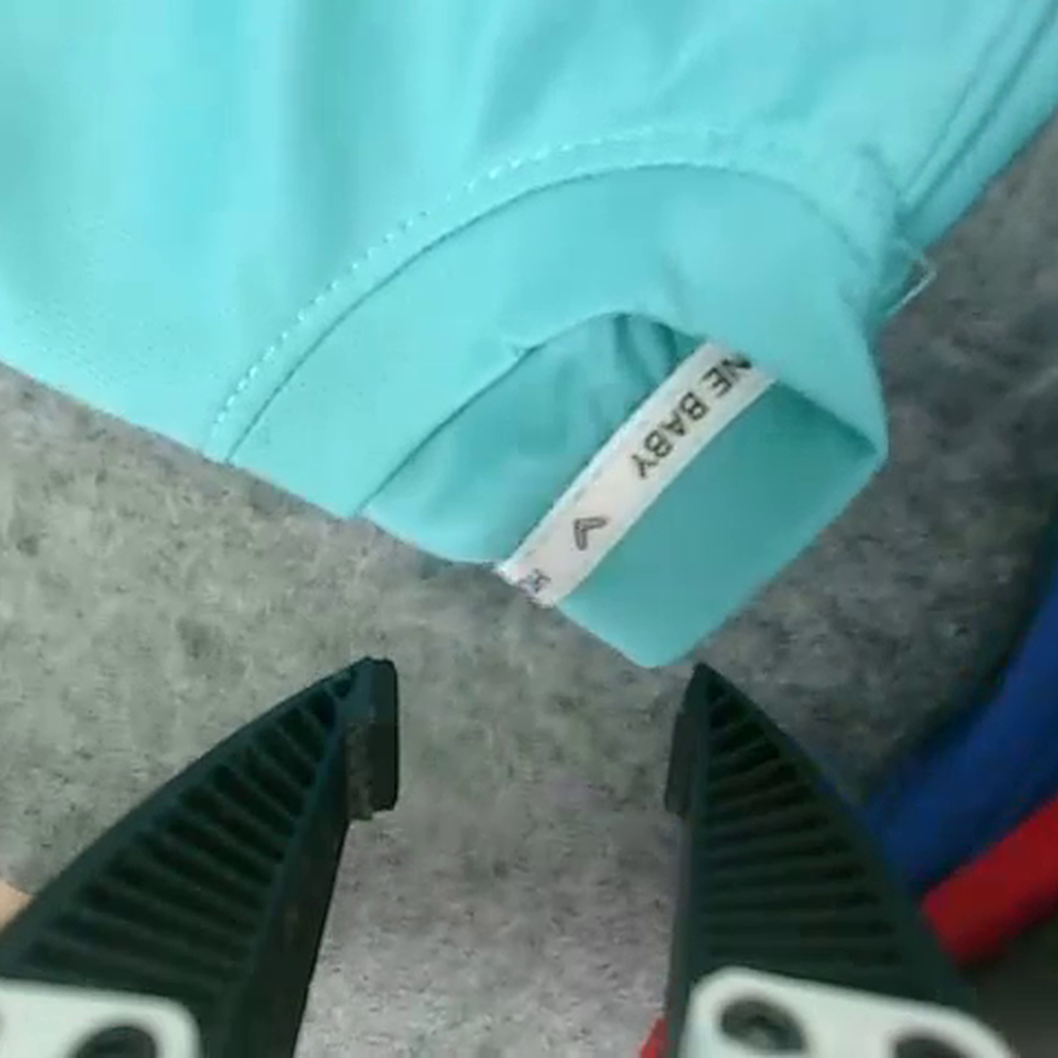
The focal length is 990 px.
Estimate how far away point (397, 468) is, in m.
0.149
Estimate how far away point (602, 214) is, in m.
0.135
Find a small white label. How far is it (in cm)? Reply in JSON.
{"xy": [633, 474], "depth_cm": 14.1}
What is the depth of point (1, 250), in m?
0.145
